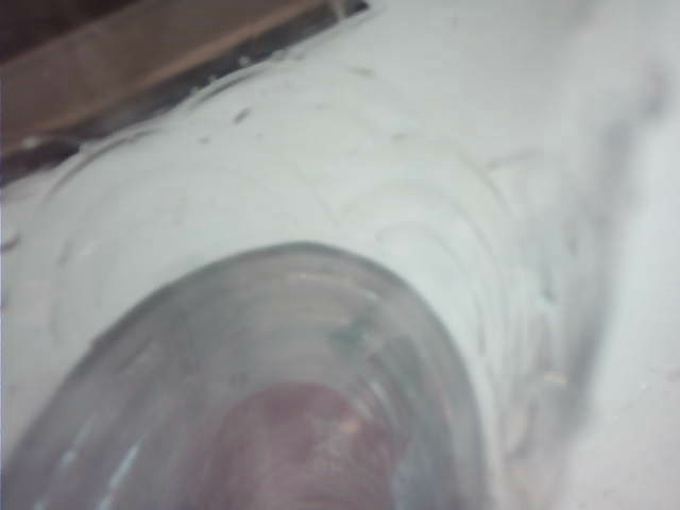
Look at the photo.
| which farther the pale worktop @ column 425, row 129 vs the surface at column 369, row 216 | the pale worktop @ column 425, row 129 |
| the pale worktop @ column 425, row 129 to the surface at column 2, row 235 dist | 0.314 metres |
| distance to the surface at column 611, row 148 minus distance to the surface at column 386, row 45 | -0.137 metres |
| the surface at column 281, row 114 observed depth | 0.369 metres |
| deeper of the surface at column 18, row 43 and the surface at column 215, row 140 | the surface at column 18, row 43 |
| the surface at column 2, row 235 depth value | 0.354 metres |
